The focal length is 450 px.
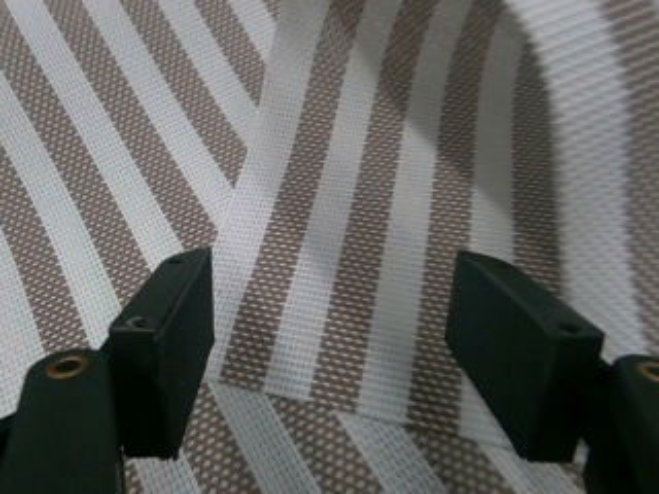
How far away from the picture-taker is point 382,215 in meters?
0.15

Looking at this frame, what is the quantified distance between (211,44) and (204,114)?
0.099 feet

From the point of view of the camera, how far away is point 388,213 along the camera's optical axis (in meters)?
0.15

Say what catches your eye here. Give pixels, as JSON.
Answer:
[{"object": "mat", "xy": [367, 155]}]

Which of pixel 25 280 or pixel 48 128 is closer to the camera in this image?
pixel 25 280

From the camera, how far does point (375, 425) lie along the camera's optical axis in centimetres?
9.8

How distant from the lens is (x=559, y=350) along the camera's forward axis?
66mm

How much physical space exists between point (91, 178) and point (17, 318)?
51 mm

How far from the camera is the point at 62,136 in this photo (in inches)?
5.93

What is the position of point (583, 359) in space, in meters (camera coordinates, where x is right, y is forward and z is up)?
(0.036, 0.067, -0.016)

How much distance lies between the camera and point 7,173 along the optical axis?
0.475ft

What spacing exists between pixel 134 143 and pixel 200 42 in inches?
1.93

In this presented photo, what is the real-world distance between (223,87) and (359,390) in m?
0.12

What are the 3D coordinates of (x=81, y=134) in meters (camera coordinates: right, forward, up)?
(-0.089, 0.152, 0.040)

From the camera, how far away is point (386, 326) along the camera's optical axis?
0.11 m

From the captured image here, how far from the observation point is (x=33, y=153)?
148mm
